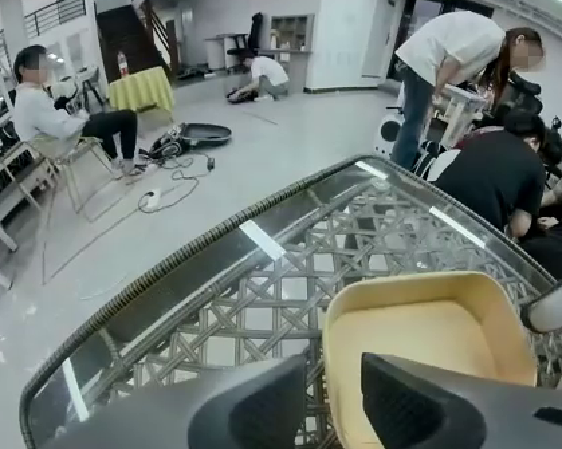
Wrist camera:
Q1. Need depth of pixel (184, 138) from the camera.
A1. Roughly 165.3 cm

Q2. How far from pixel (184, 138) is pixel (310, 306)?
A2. Roughly 187.7 cm

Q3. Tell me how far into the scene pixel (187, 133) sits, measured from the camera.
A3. Roughly 170.8 cm

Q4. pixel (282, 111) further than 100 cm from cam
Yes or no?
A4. Yes

